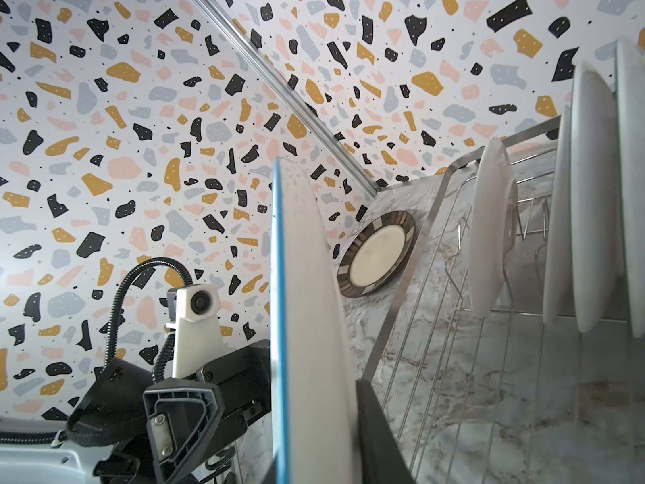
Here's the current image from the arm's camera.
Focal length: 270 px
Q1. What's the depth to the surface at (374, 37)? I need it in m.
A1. About 0.507 meters.

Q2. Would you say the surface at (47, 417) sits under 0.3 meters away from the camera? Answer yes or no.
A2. No.

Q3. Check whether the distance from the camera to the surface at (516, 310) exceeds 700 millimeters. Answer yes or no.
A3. No.

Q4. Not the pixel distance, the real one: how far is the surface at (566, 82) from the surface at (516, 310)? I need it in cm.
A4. About 32.5 centimeters.

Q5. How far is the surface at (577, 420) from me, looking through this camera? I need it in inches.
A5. About 8.7 inches.

